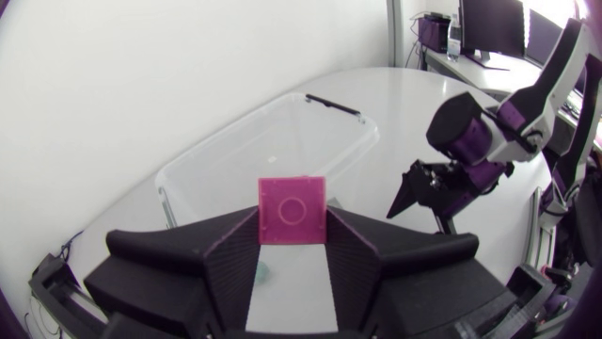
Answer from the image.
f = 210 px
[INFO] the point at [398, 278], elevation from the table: 11 inches.
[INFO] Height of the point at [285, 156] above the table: 3 inches.
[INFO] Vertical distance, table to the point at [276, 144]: 4 inches.
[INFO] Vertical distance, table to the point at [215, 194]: 4 inches.
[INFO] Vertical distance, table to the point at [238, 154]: 5 inches.
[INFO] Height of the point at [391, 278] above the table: 11 inches.
